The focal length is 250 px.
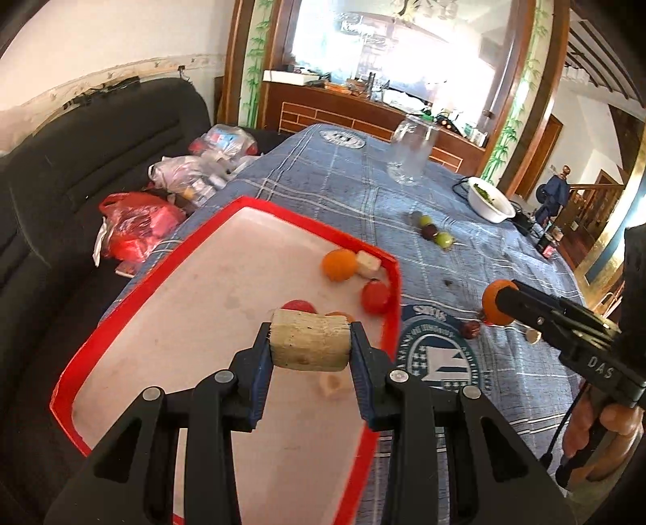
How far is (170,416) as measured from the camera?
6.0 centimetres

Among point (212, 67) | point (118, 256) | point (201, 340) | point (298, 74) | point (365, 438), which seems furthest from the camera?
point (212, 67)

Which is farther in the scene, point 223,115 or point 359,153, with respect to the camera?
point 223,115

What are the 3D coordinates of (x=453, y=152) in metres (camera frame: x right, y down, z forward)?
(0.720, -0.564, 1.009)

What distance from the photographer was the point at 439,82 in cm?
92.0

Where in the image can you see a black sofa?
(60,194)

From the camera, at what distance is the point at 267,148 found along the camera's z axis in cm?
101.6

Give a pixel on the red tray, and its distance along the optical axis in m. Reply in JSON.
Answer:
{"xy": [133, 295], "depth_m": 0.155}

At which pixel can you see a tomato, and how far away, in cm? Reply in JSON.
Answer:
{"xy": [375, 297], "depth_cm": 22.4}

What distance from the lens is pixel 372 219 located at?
36.4 centimetres

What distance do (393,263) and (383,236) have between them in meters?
0.09

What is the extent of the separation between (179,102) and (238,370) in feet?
3.94

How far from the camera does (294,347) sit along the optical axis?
0.10 metres

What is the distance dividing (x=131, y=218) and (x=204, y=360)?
560 millimetres

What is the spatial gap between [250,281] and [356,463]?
17.8 cm

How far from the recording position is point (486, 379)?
202mm

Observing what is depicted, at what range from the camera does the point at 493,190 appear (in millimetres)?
507

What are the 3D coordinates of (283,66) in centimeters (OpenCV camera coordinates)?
(-14.5, -107.0, 102.3)

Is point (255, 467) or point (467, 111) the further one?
point (467, 111)

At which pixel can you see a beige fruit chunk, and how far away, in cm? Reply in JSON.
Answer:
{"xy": [309, 343], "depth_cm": 10.2}

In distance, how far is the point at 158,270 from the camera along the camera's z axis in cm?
17.8
